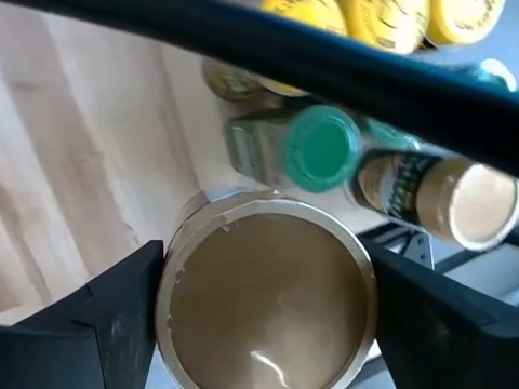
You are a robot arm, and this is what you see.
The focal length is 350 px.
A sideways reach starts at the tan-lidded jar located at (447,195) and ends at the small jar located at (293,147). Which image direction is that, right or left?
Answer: left
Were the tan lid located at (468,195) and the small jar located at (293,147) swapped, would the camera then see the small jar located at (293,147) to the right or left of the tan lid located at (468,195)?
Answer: right
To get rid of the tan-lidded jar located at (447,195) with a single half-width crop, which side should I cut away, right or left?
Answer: right
